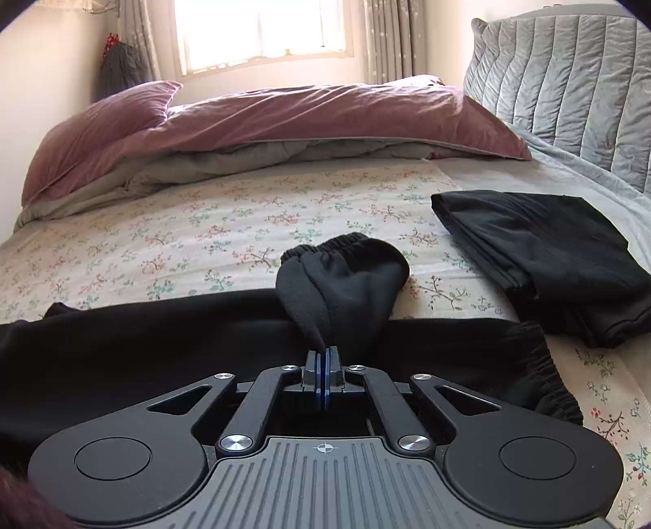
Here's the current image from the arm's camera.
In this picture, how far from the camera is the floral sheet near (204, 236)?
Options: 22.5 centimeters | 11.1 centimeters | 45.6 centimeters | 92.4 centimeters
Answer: 45.6 centimeters
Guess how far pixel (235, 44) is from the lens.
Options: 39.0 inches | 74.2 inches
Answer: 74.2 inches
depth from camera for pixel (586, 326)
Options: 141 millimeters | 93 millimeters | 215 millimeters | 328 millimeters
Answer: 215 millimeters
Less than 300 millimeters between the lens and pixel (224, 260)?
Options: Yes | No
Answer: No
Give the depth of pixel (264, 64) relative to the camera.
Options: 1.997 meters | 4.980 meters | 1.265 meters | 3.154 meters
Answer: 1.997 meters
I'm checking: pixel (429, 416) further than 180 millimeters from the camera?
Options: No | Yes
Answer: No
